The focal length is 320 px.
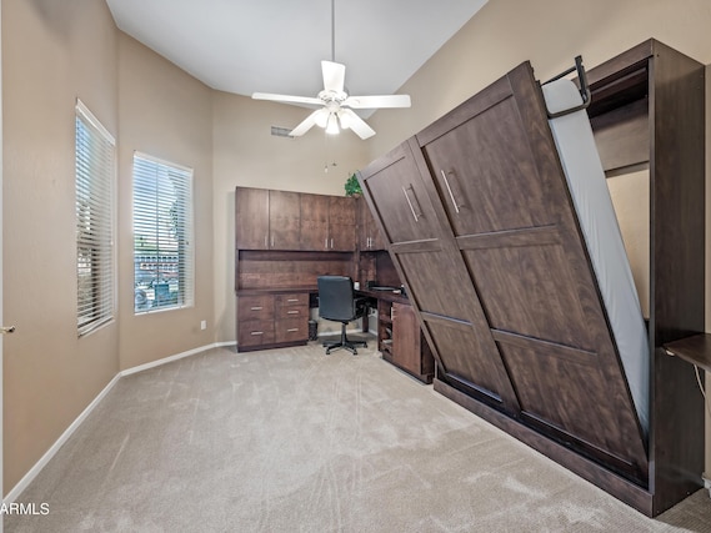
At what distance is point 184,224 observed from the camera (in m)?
4.15

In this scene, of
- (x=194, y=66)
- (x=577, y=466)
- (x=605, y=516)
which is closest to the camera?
(x=605, y=516)

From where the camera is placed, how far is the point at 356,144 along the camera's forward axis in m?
5.39

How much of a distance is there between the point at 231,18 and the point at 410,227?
2769 mm

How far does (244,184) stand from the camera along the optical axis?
4708 mm

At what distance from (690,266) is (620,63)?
39.5 inches

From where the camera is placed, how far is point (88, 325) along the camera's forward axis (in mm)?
2700

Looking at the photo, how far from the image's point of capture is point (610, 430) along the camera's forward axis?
1.65 m

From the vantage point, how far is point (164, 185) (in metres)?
3.87

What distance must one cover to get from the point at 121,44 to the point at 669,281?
16.0 feet

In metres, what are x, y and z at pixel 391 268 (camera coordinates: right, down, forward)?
(0.54, 0.04, 4.77)

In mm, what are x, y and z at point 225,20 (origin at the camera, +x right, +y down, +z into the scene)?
(-1257, -2386, 3156)

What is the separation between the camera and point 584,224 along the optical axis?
1.33m

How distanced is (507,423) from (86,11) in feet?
14.7

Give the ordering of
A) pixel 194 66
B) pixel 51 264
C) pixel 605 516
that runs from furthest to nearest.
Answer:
1. pixel 194 66
2. pixel 51 264
3. pixel 605 516

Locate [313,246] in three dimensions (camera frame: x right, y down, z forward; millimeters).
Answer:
(-625, -296, 4810)

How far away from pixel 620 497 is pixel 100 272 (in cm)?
406

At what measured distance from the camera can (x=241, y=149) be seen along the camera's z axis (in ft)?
15.3

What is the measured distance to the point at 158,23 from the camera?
3.22 m

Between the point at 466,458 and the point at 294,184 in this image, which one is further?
the point at 294,184

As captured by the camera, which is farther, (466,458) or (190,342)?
(190,342)

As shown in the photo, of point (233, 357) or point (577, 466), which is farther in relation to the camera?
point (233, 357)

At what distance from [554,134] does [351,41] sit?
296cm
